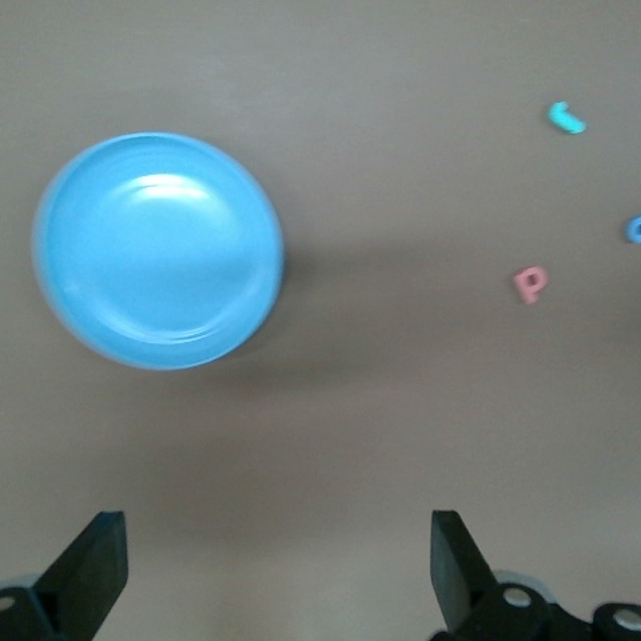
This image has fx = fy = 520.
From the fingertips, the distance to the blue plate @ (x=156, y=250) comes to 334 mm.
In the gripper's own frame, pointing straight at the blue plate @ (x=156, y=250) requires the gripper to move up.
